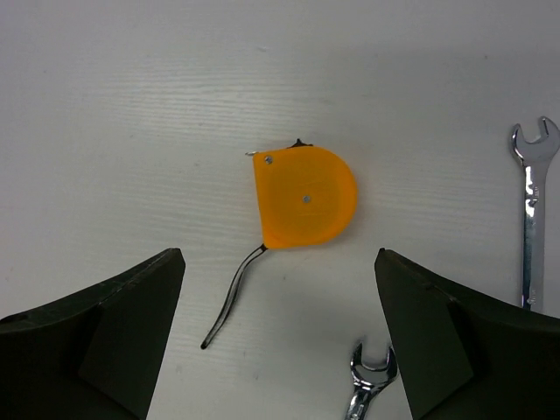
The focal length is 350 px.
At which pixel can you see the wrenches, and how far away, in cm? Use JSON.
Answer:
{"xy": [529, 219], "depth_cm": 19.0}

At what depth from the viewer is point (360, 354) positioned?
0.687 ft

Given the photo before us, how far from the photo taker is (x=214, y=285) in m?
0.223

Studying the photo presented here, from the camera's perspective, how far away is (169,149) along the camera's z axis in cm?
22.3

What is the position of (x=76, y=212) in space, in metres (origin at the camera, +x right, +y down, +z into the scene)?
(-0.139, 0.003, 0.236)

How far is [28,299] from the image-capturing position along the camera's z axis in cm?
24.7

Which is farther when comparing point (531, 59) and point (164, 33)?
point (164, 33)

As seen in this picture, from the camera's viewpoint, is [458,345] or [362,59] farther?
[362,59]

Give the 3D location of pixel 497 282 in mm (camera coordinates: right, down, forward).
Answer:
(126, 42, 195)

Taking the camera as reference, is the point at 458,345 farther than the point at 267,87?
No

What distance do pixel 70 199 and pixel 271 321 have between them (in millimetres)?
161

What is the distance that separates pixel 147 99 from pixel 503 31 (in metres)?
0.214

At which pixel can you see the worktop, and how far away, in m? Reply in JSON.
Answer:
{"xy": [131, 87], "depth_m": 0.225}

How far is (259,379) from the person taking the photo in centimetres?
22.2

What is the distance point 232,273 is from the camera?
220mm

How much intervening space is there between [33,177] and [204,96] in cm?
13.7

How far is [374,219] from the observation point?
205 millimetres

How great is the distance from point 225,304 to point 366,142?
133mm

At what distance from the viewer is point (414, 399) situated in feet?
0.347
